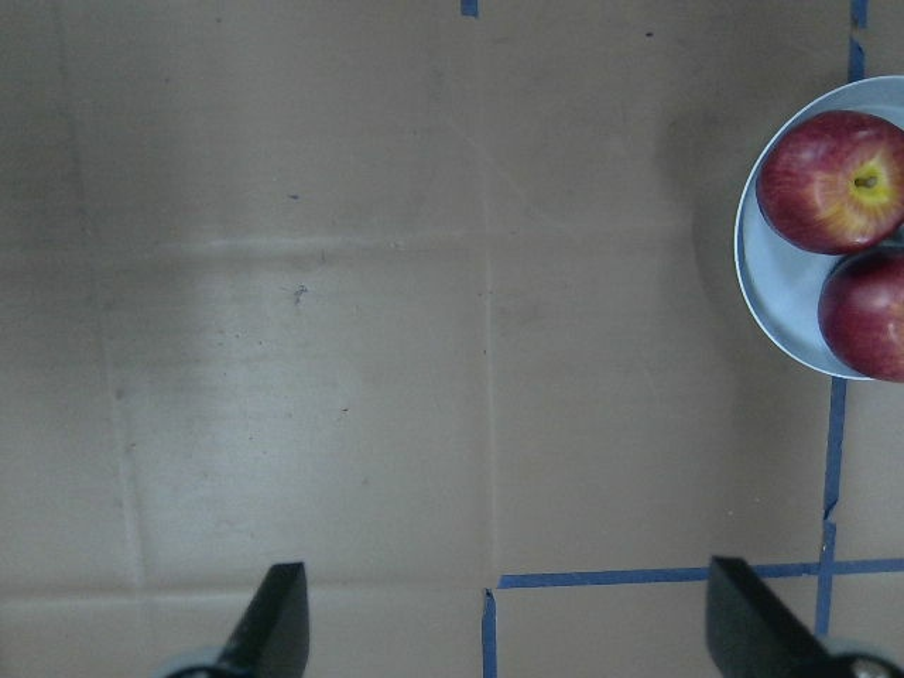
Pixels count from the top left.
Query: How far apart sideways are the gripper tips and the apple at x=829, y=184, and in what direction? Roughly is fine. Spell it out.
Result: Nineteen centimetres to the right
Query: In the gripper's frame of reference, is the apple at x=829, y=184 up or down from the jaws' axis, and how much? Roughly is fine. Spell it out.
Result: Twelve centimetres up
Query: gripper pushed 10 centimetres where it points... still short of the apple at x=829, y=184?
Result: Yes
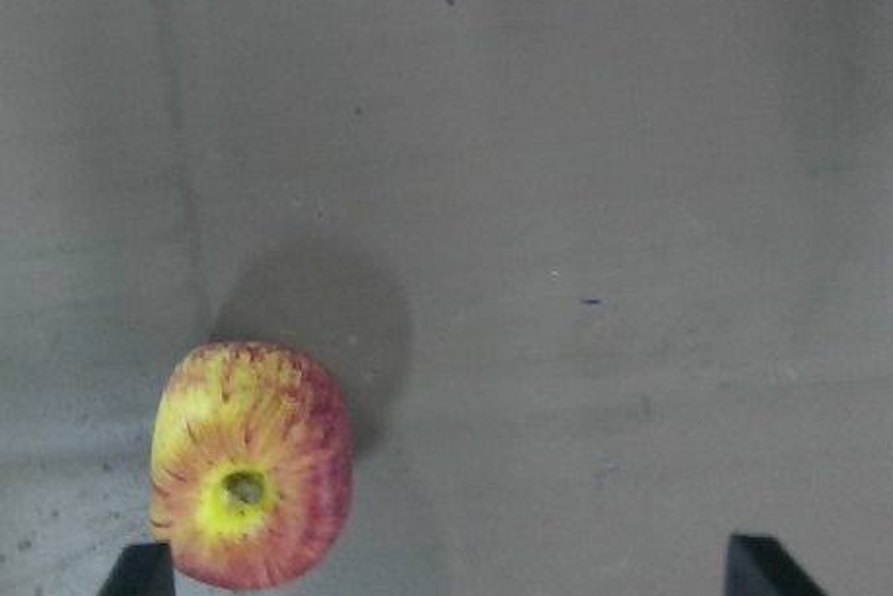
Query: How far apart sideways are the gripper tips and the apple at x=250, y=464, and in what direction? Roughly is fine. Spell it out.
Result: Five centimetres to the left
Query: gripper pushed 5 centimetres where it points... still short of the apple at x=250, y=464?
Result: Yes
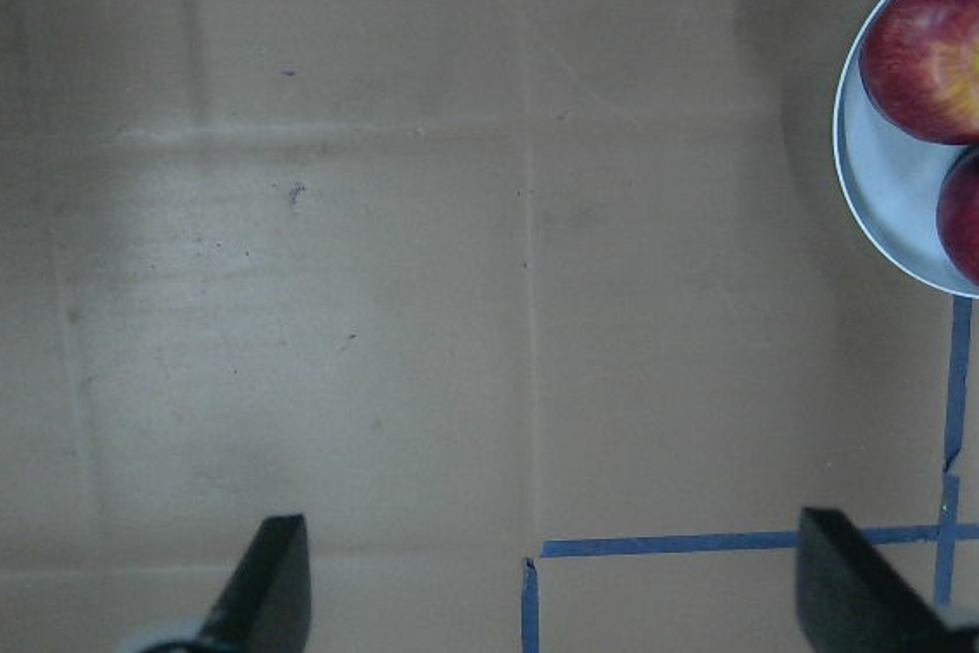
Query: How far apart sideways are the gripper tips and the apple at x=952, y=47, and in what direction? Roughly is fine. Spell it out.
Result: Eighteen centimetres to the right
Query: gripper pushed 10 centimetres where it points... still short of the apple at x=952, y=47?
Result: Yes
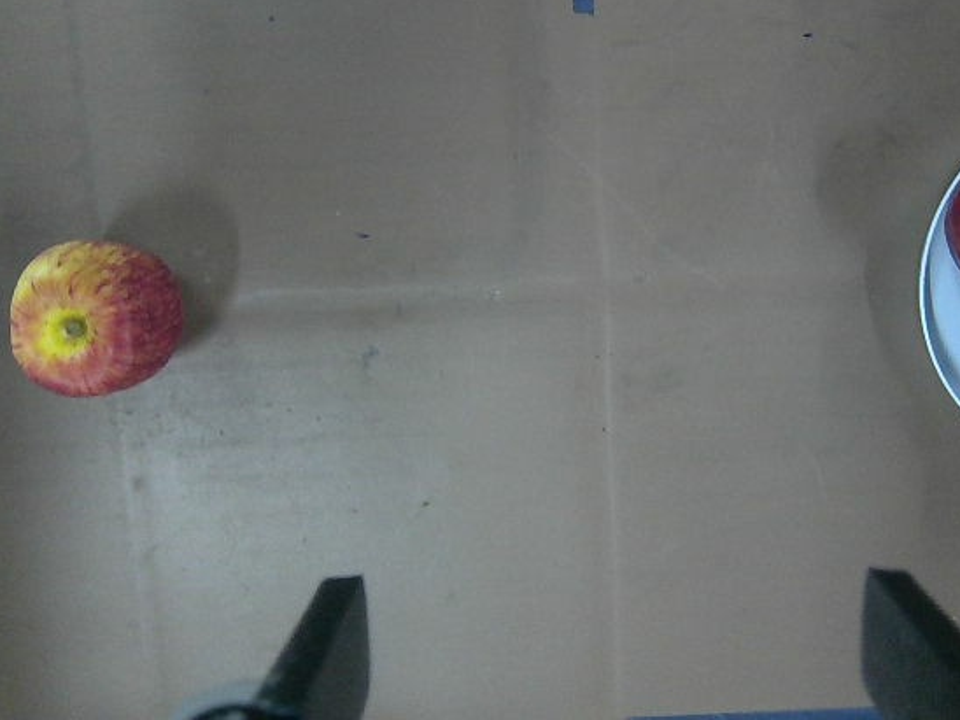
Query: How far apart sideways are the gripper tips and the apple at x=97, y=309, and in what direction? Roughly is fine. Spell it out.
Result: Twenty-one centimetres to the left
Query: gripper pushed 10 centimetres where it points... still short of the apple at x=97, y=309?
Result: Yes
